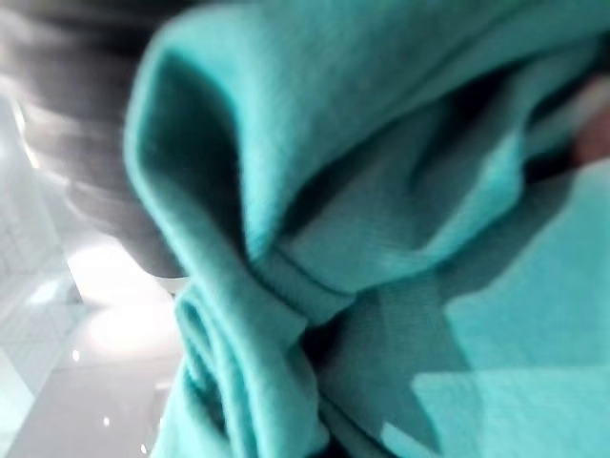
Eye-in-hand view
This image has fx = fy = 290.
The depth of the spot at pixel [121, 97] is 3 in.
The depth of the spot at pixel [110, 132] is 3 in.
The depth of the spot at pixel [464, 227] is 2 in.
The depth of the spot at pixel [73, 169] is 4 in.
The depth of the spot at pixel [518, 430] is 2 in.
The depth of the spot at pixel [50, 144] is 4 in.
